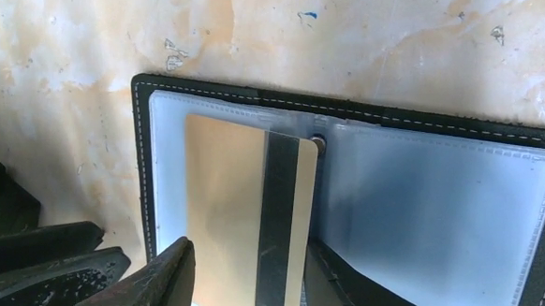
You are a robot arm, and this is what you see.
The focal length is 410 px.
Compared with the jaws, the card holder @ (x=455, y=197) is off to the right.
